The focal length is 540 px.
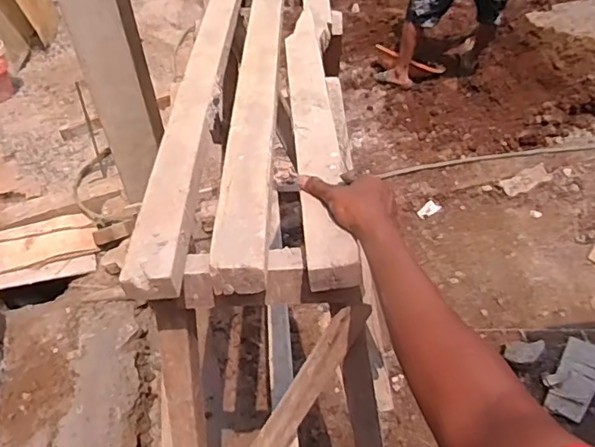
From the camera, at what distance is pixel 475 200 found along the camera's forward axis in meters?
2.384

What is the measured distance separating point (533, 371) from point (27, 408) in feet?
5.511

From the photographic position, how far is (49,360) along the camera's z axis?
1953 mm

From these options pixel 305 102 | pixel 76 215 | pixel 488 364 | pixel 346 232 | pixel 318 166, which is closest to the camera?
pixel 488 364

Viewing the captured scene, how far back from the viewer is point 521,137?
8.637 ft

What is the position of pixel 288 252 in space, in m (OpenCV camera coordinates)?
(-0.012, 0.039, 0.722)

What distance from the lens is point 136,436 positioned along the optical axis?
1.791m

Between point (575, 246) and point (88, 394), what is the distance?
1.843m

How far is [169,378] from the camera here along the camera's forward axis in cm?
86.0

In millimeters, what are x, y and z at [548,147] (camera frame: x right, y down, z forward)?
(1203, -364, 2604)

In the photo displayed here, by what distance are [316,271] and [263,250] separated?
0.072 m

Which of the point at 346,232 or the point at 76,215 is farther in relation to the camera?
the point at 76,215

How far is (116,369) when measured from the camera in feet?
6.292

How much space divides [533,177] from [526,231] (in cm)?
42.1

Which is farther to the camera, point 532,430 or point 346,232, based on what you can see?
point 346,232

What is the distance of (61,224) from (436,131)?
1.839 meters

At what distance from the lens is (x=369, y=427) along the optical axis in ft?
3.051

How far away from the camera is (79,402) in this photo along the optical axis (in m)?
1.835

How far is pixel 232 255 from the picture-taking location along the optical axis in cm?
64.6

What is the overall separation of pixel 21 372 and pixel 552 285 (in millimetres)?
1923

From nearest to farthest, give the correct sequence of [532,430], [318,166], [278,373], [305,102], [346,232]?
[532,430] < [346,232] < [318,166] < [305,102] < [278,373]

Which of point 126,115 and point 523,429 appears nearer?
point 523,429

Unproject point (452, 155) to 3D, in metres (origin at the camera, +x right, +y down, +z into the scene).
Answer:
(0.735, -0.321, 2.575)
